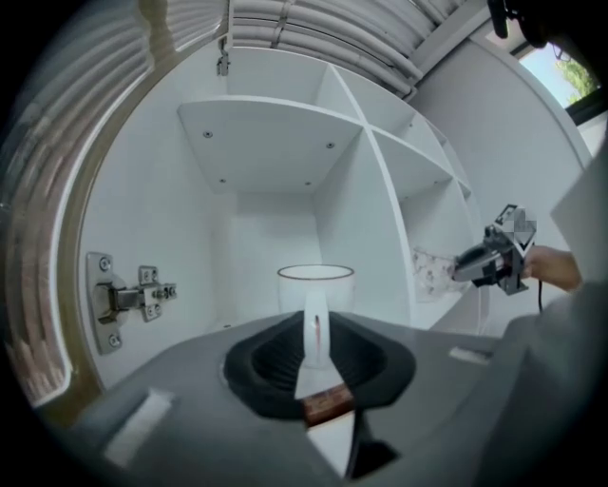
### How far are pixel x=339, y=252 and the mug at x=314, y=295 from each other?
19.3 cm

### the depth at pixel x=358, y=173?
21.7 cm

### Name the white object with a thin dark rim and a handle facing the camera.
It is a white mug.

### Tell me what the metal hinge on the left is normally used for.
It is used to attach a cabinet door so that it can swing open and closed.

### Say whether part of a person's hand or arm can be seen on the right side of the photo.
Yes, it can.

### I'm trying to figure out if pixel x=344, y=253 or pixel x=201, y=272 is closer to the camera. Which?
pixel x=201, y=272

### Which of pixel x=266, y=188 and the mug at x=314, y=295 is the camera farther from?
pixel x=266, y=188

